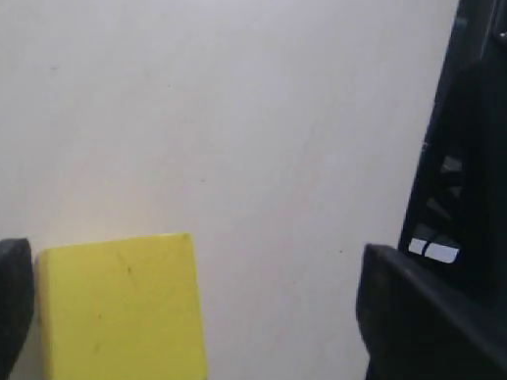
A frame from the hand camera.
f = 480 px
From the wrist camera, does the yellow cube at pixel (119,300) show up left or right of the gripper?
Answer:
To center on the yellow cube at pixel (119,300), the arm must translate left.
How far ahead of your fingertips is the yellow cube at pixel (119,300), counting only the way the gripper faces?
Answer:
In the gripper's forward direction, the gap from the tips to the yellow cube at pixel (119,300) measures 5.3 centimetres.
